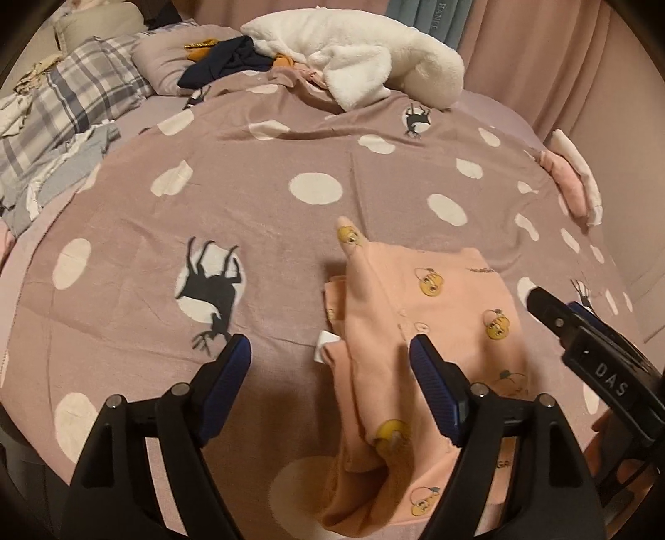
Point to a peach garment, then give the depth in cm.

<419, 327>, 16.1 cm

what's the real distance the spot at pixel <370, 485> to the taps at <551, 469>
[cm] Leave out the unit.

No taps visible

